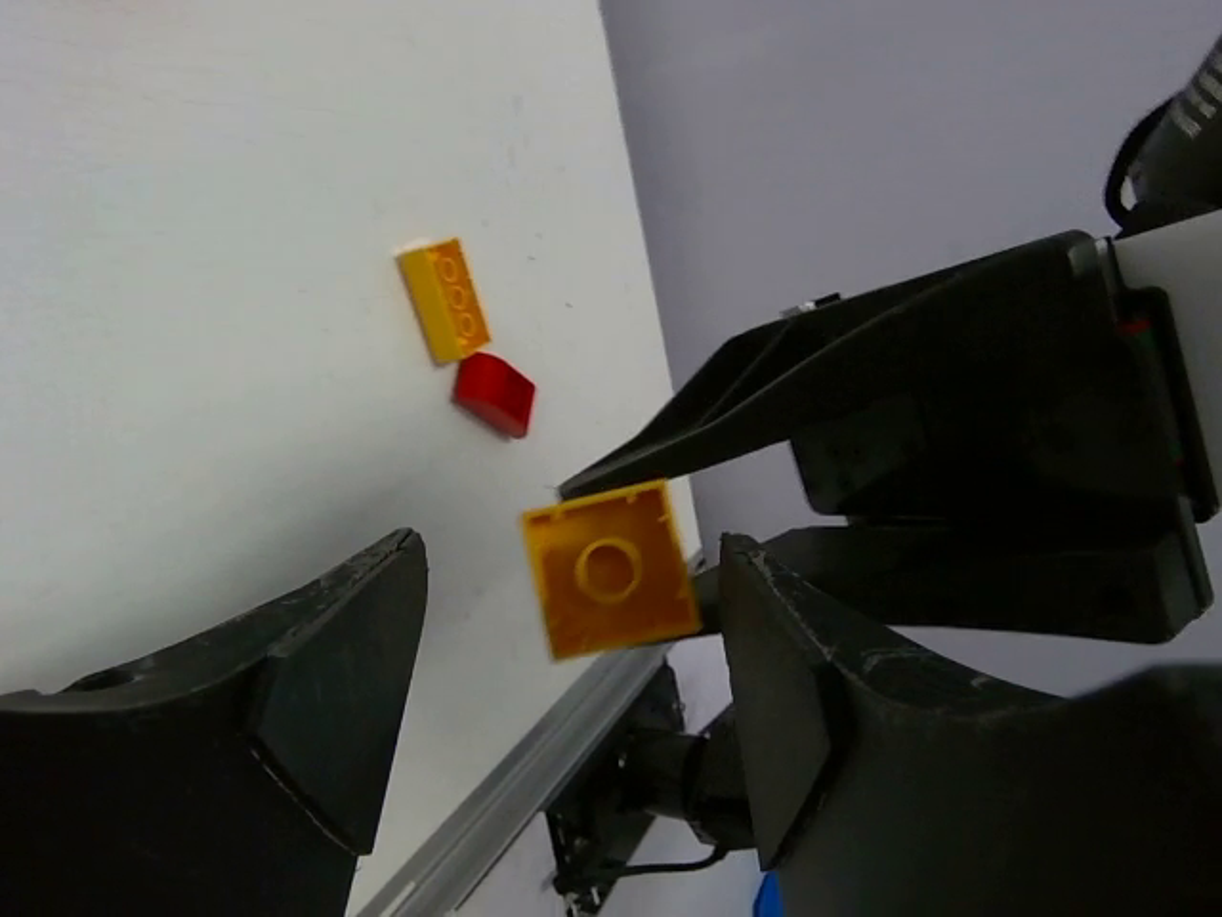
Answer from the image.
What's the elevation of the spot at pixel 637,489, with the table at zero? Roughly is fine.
Its height is 22 cm.

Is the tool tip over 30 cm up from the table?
no

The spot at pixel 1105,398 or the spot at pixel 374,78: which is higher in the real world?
The spot at pixel 1105,398 is higher.

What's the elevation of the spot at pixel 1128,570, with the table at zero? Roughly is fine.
It's 31 cm up.

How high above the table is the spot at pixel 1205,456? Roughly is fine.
It's 33 cm up.

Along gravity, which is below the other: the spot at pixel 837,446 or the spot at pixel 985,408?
The spot at pixel 837,446 is lower.

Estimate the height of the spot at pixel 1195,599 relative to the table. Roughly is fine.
Its height is 32 cm.

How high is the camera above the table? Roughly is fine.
It's 30 cm up.

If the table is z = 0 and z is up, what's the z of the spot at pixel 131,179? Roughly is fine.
Its height is 0 cm.

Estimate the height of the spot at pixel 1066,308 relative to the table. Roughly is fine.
It's 31 cm up.

